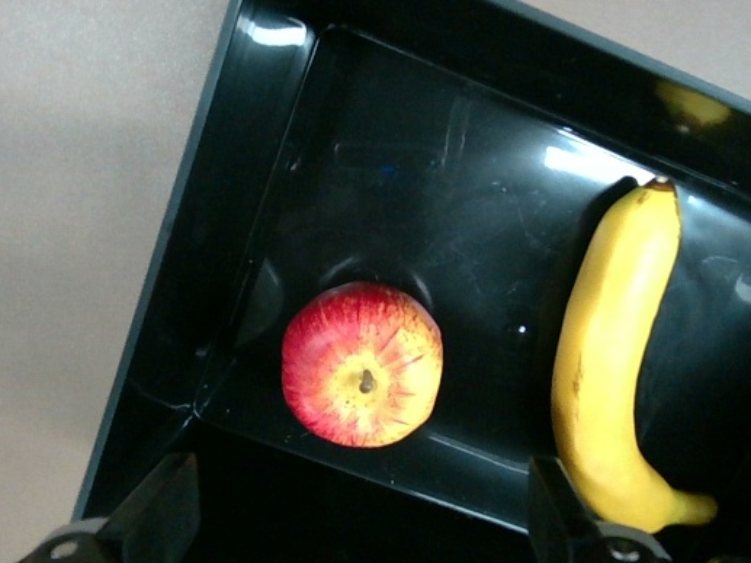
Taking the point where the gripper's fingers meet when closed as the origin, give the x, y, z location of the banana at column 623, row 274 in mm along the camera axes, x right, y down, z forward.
113, -62, 90

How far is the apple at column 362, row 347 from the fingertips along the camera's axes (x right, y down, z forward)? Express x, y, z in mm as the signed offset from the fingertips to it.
-4, -32, 69

